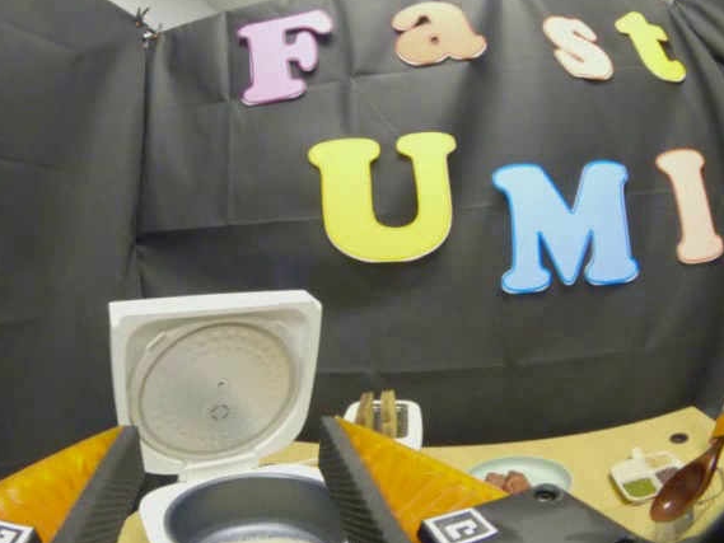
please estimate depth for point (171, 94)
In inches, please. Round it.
Maybe 44 in.
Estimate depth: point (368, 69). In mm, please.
Close to 987 mm.
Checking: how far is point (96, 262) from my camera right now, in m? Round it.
It's roughly 0.91 m from the lens.
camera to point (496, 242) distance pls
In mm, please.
Approximately 919 mm.
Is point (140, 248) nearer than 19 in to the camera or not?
nope
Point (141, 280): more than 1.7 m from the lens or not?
nope
